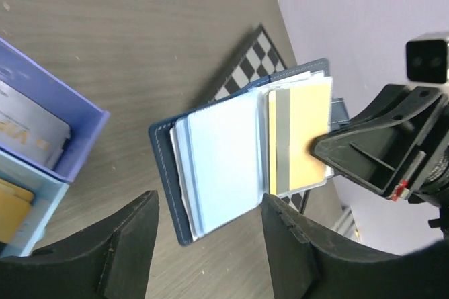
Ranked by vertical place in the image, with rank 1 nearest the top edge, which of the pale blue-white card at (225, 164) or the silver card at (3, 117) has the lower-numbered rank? the silver card
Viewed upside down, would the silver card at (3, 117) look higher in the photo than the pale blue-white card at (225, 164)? no
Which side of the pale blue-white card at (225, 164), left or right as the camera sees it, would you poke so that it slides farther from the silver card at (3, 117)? left
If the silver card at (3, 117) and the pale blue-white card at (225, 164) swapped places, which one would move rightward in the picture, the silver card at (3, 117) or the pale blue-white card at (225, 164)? the silver card
